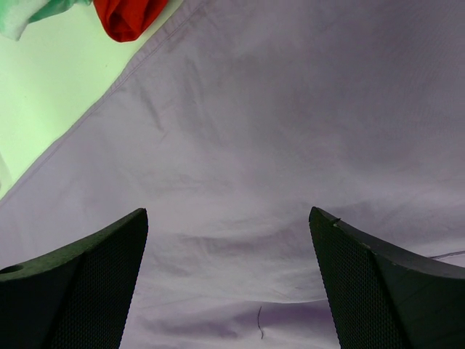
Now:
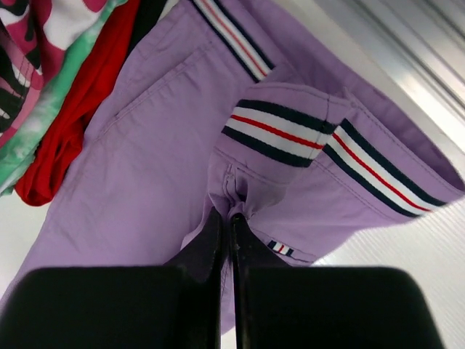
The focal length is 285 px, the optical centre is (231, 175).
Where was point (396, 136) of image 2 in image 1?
out of view
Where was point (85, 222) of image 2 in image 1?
[176, 83]
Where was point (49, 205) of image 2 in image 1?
[127, 48]
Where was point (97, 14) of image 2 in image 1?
out of view
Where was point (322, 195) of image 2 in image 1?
out of view
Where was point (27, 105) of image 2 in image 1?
out of view
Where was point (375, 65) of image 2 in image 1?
out of view
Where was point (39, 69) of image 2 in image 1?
out of view
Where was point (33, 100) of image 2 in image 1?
out of view
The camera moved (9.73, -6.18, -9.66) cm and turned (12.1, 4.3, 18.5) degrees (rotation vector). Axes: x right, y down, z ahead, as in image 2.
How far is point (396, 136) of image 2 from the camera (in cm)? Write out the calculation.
Match in image 1: out of view, so can't triangulate
Depth by eye ≈ 19.3 cm
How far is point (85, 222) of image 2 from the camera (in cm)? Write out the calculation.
Match in image 1: (176, 83)
Lens distortion: small
Without the rotation = (176, 83) rotated by (-12.1, -4.3, -18.5) degrees = (140, 169)
Shift in x = 140 - 85 = 55 px
Pixels from centre = 140 - 231 = -91 px
Depth = (focal length * move right - pixels from centre * move ahead) / shift = (285 * 9.73 - (-91) * (-9.66)) / 55 = (2773.05 - 879.06) / 55 = 1893.99 / 55 = 34.4 cm
